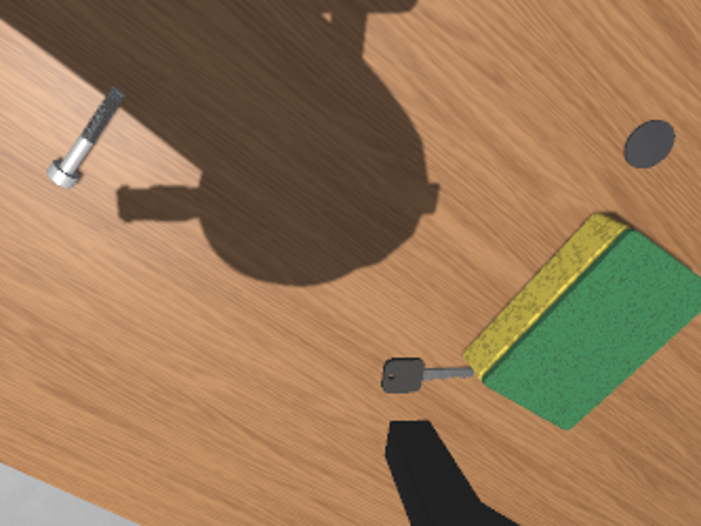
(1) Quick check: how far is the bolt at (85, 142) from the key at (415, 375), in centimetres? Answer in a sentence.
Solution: That's roughly 24.5 cm.
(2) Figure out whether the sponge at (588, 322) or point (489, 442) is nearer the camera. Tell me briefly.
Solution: Closer: the sponge at (588, 322)
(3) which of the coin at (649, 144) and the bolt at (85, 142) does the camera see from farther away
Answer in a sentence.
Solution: The coin, it's more distant.
